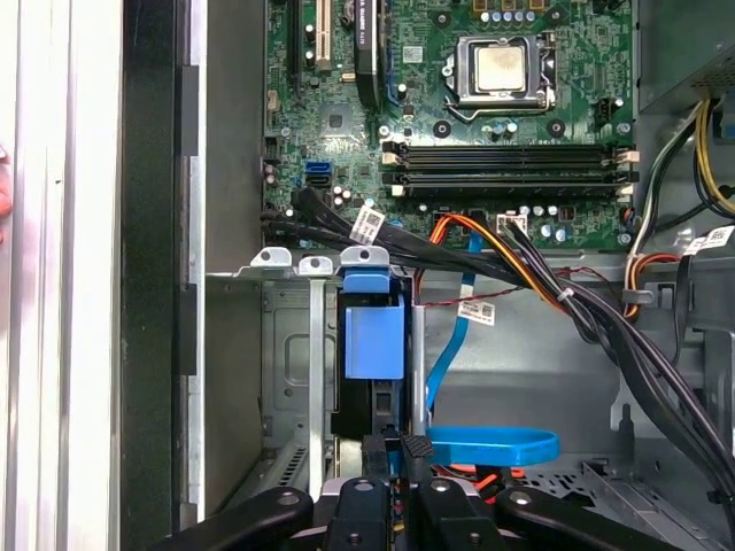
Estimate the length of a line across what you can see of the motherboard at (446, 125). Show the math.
Real span ≈ 24.7 cm
Edges: (265, 125), (633, 125)
Apparent span = 633 − 265 = 368 px
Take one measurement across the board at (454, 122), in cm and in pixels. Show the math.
Real span ≈ 24.5 cm
Edges: (267, 118), (632, 126)
Apparent span = √((632 − 267)² + (126 − 118)²) = 365 px
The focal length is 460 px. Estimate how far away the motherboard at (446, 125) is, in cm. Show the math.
Depth = focal length × real span / apparent span = 460 × 24.7 / 368 = 30.9 cm
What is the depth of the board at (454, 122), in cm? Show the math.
Depth = focal length × real span / apparent span = 460 × 24.5 / 365 = 30.9 cm
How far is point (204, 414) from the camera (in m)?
0.162
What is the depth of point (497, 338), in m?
0.322
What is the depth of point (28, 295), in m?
0.343
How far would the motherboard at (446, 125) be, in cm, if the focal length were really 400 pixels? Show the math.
Depth = focal length × real span / apparent span = 400 × 24.7 / 368 = 26.8 cm
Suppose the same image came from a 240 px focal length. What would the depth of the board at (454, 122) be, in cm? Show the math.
Depth = focal length × real span / apparent span = 240 × 24.5 / 365 = 16.1 cm
